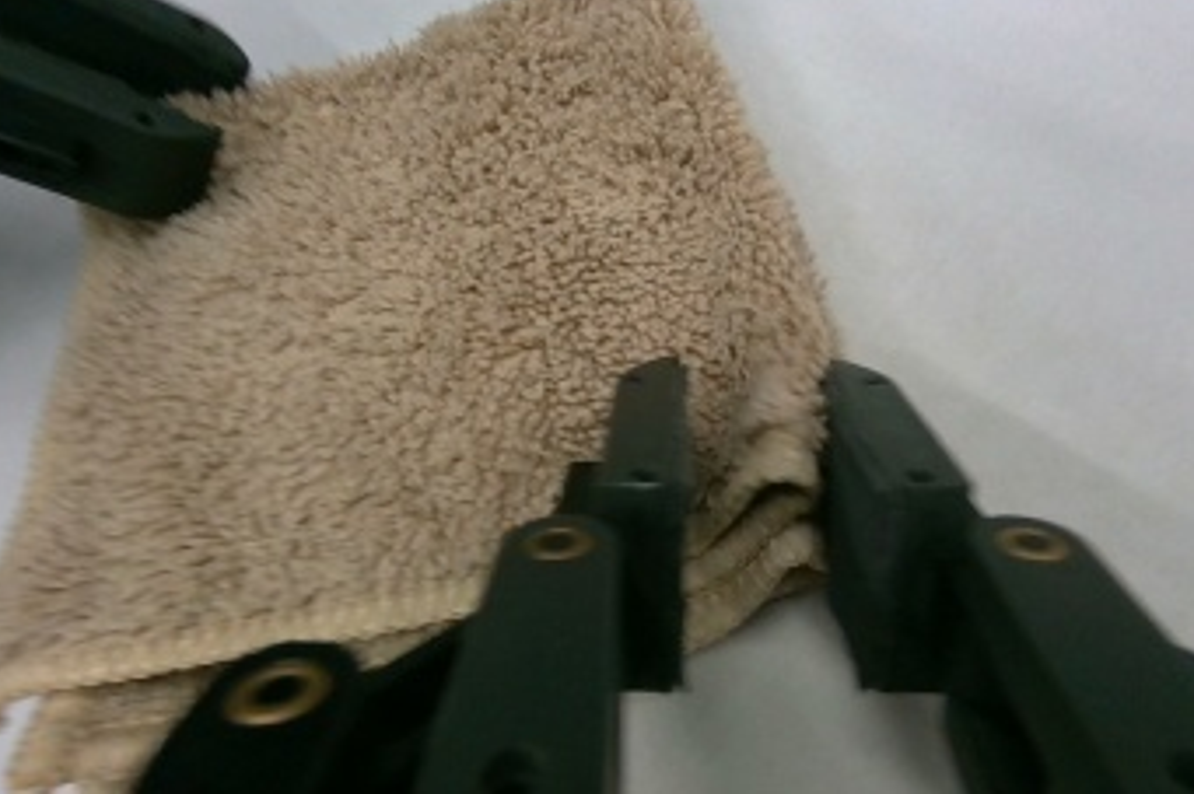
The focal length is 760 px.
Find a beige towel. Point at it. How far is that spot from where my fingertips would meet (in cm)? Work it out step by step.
Where the fingertips would meet: at (745, 418), depth ≈ 11.2 cm
Beige towel: at (491, 222), depth ≈ 12.3 cm
Ahead = object depth - fingertip depth = 12.3 - 11.2 = 1.1 cm
Right of the fingertips ≈ -4.0 cm
Down from the fingertips ≈ -3.1 cm
Total distance = sqrt(ahead^2 + right^2 + down^2) = sqrt(1.1^2 + (-4.0)^2 + (-3.1)^2) = 5.2 cm
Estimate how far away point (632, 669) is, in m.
0.071
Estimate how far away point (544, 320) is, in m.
0.105
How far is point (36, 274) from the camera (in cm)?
17.3
